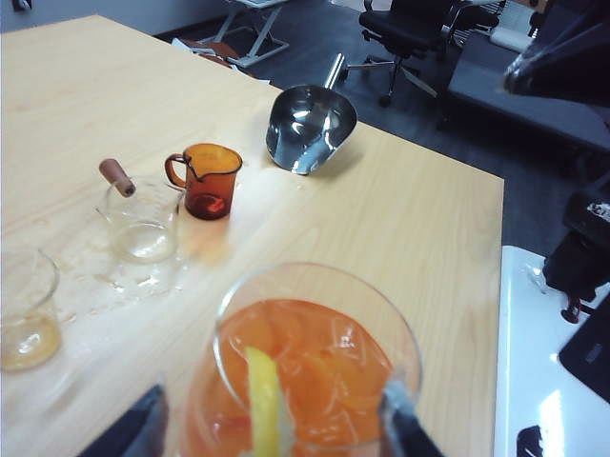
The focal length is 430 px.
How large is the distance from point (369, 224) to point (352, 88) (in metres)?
2.54

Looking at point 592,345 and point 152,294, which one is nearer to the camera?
point 152,294

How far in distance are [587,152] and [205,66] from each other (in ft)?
8.35

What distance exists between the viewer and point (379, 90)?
2953 mm

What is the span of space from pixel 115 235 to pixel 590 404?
465 mm

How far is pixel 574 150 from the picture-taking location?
262.8cm

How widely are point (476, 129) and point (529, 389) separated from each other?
8.868ft

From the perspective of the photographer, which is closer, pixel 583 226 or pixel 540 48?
pixel 540 48

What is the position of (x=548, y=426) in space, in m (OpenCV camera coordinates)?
(0.198, 0.166, 0.366)

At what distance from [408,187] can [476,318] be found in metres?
0.23

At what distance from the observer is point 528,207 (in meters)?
2.19

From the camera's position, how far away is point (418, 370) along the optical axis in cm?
36.6

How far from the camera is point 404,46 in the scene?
265.6cm

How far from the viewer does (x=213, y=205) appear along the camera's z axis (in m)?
0.45

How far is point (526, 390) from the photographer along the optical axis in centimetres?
38.9

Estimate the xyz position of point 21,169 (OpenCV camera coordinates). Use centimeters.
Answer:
(-30.0, -6.2, 44.7)

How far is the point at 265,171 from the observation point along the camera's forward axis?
555mm

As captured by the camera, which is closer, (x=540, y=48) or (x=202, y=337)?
(x=540, y=48)

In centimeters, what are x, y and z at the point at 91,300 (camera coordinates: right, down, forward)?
(-17.9, 5.7, 35.2)

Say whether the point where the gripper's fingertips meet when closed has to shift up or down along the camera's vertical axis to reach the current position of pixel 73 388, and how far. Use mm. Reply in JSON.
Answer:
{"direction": "down", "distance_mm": 71}

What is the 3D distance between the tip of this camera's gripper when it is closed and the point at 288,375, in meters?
0.04

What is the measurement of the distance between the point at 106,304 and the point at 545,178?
103.98 inches

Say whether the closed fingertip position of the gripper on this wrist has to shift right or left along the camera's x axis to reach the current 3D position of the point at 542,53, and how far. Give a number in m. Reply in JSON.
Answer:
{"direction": "right", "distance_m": 0.126}

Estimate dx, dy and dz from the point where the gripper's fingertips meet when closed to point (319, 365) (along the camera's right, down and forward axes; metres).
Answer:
(0.011, 0.006, 0.045)

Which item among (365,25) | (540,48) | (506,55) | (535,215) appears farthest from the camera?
(506,55)

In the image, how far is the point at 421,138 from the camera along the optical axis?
8.300 ft

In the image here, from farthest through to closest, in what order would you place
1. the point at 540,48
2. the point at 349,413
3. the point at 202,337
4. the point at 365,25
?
the point at 365,25, the point at 202,337, the point at 540,48, the point at 349,413
